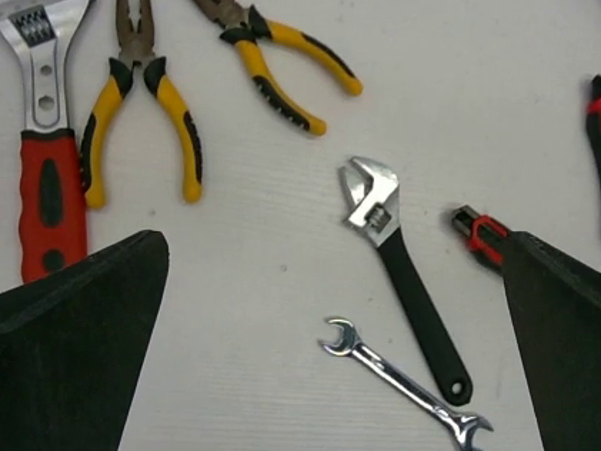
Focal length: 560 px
- Wiping the photo from its right edge toward its left edge, which gets reached sooner, the black-handled adjustable wrench at [401, 281] or the red-handled adjustable wrench at [44, 117]?
= the black-handled adjustable wrench
- Is it true that the black-handled adjustable wrench at [401, 281] is anywhere but the left half of the image?
= yes
- If this image is rotated 90 degrees clockwise, would the red-handled adjustable wrench at [44, 117] end up below or above the gripper?
= above
